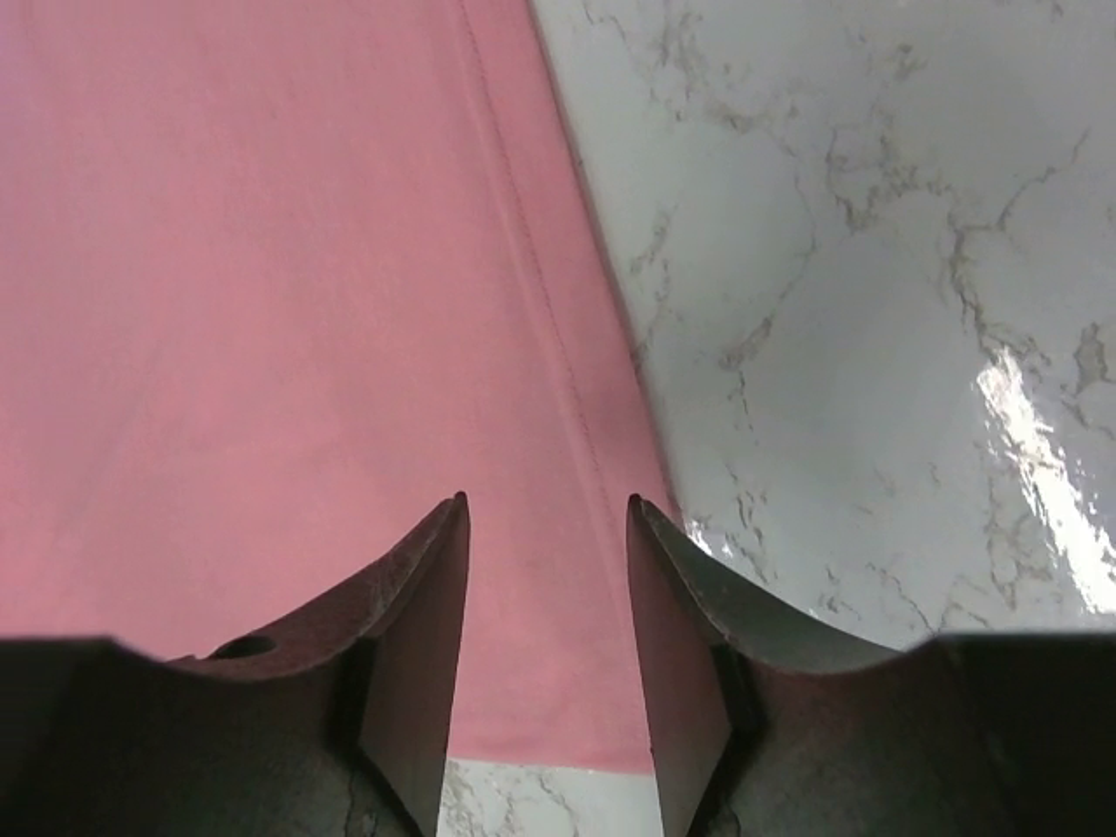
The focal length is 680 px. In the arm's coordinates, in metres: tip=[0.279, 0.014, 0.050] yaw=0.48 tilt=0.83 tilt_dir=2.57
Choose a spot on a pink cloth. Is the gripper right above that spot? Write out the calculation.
Pink cloth: at (307, 306)
Where the gripper would land: (616, 476)
Error right in the picture ≈ -0.109 m
Error up in the picture ≈ 0.047 m
Picture right, in the arm's axes = (cos(yaw), sin(yaw)) = (cos(0.48), sin(0.48)) = (0.887, 0.462)
Picture up, in the arm's axes = (-sin(yaw), cos(yaw)) = (-0.462, 0.887)
Move = error right × picture right + error up × picture up = -0.109 × (0.887, 0.462) + 0.047 × (-0.462, 0.887) = (-0.118, -0.009) m
Target = tip + move = (0.279, 0.014) + (-0.118, -0.009) = (0.161, 0.005) m
Length of the move = √((-0.118)² + (-0.009)²) = 0.118 m
Lined up (within 0.02 m)? 0.118 ≥ 0.02, so no
